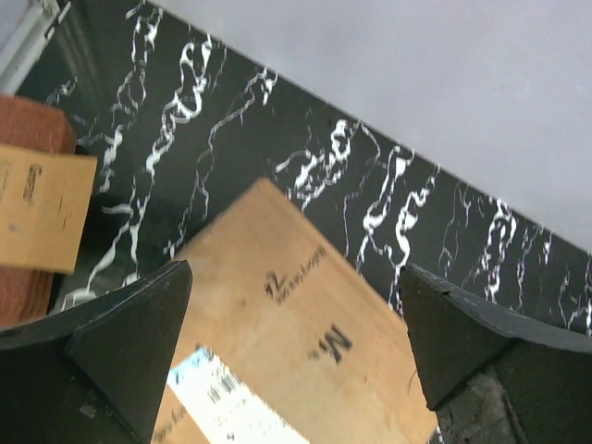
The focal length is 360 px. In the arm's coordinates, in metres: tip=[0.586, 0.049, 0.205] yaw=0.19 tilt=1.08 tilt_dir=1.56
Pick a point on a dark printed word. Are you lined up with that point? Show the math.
Dark printed word: at (278, 289)
Where the gripper would land if lowered vertically: (247, 277)
Gap right in the image ≈ 0.021 m
Gap up in the image ≈ -0.007 m
Image right, in the arm's axes = (cos(yaw), sin(yaw)) = (cos(0.19), sin(0.19)) = (0.982, 0.189)
Image up, in the arm's axes = (-sin(yaw), cos(yaw)) = (-0.189, 0.982)
Move = gap right × image right + gap up × image up = 0.021 × (0.982, 0.189) + (-0.007) × (-0.189, 0.982) = (0.022, -0.003) m
Target = tip + move = (0.586, 0.049) + (0.022, -0.003) = (0.608, 0.046) m
Length of the move = √(0.022² + (-0.003)²) = 0.022 m
Lined up (within 0.02 m)? 0.022 ≥ 0.02, so no
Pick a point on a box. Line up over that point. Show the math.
Box: at (311, 344)
Where the gripper would land if lowered vertically: (247, 277)
Gap right in the image ≈ 0.045 m
Gap up in the image ≈ -0.042 m
Image right, in the arm's axes = (cos(yaw), sin(yaw)) = (cos(0.19), sin(0.19)) = (0.982, 0.189)
Image up, in the arm's axes = (-sin(yaw), cos(yaw)) = (-0.189, 0.982)
Move = gap right × image right + gap up × image up = 0.045 × (0.982, 0.189) + (-0.042) × (-0.189, 0.982) = (0.052, -0.033) m
Target = tip + move = (0.586, 0.049) + (0.052, -0.033) = (0.638, 0.016) m
Length of the move = √(0.052² + (-0.033)²) = 0.062 m
Already lined up (within 0.02 m)? 0.062 ≥ 0.02, so no
